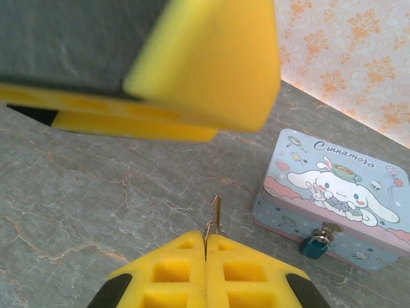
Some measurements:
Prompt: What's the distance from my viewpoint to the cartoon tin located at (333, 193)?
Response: 11.6 in

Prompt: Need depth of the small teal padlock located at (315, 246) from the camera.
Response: 11.8 in

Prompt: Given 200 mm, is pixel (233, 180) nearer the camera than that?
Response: Nope

